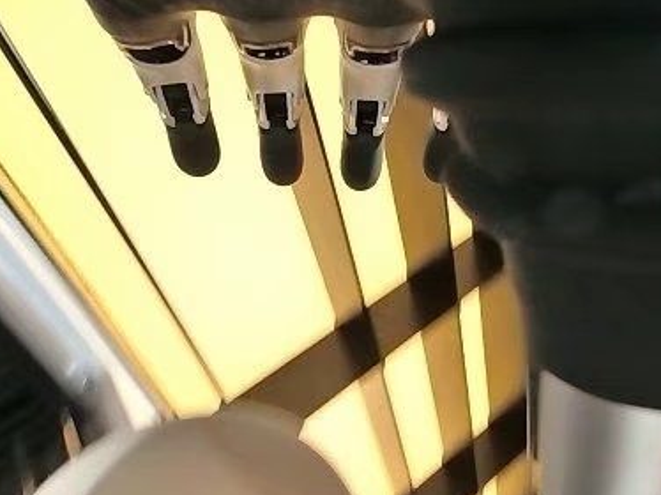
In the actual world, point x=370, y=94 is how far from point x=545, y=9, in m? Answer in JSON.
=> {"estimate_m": 0.106}
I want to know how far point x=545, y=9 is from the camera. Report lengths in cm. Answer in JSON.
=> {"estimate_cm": 5.3}
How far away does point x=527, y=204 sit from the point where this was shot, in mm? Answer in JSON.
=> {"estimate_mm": 62}
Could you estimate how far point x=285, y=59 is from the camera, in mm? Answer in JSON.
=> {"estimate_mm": 144}
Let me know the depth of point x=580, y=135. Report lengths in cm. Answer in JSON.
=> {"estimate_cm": 5.6}
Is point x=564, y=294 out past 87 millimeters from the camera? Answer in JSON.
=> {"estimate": false}
